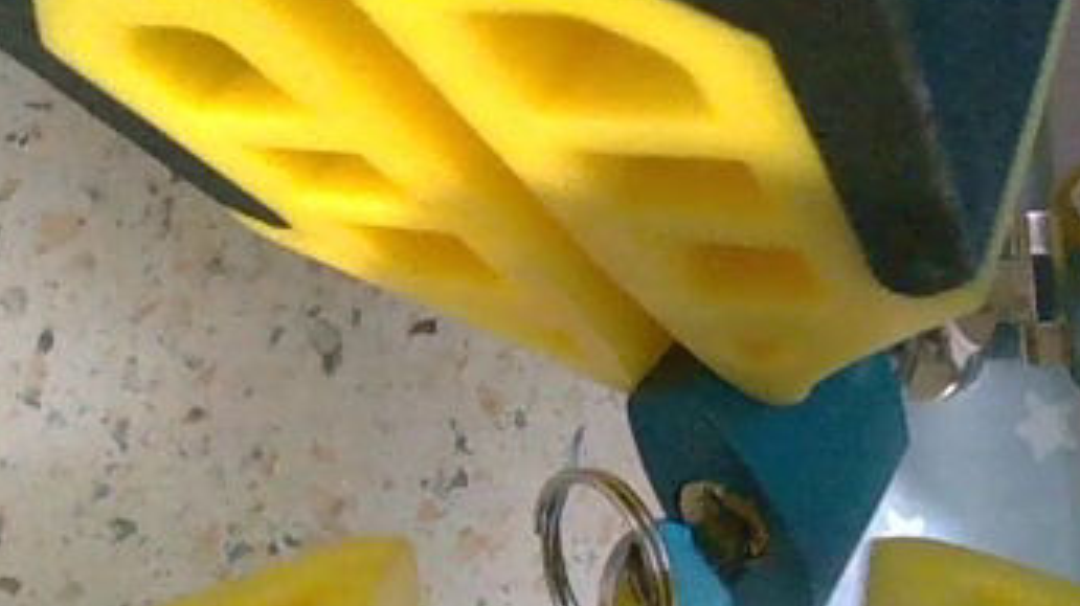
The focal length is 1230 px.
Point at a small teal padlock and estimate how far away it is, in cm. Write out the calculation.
Location: (777, 488)
Endpoints: (656, 491), (882, 495)
Apparent size = √((882 − 656)² + (495 − 491)²) = 226 px
Physical size ≈ 1.8 cm
Depth = focal length × physical size / apparent size = 1230 × 1.8 / 226 = 9.8 cm
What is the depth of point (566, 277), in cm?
8.3
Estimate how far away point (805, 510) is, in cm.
9.4
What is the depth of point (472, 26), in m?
0.054
